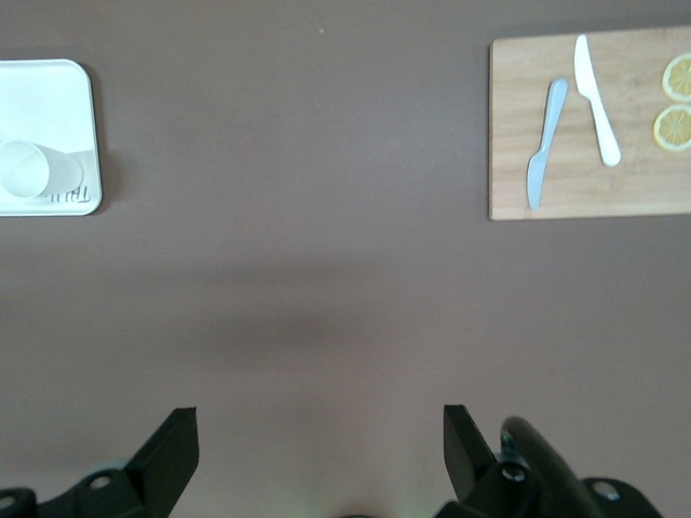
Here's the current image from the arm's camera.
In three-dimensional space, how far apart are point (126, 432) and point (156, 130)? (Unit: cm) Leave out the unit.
48.4
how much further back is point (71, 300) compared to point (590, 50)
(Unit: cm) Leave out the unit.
10.2
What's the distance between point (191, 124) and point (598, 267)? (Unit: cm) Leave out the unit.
62.1
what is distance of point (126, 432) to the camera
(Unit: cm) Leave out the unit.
67.8
